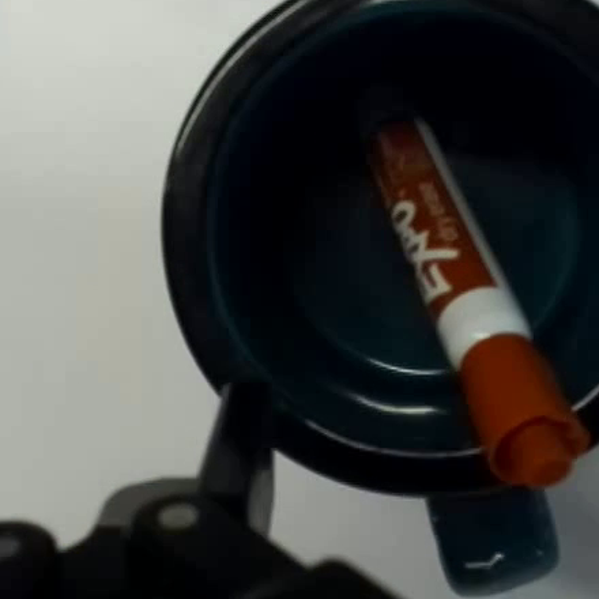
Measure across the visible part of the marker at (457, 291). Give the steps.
Physical size ≈ 1.6 cm
Edges: (427, 307), (500, 269)
Size in the image = sqrt((500 - 427)^2 + (307 - 269)^2) = 82 px
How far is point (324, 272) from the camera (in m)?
0.27
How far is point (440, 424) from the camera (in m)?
0.21
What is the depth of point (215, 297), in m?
0.19
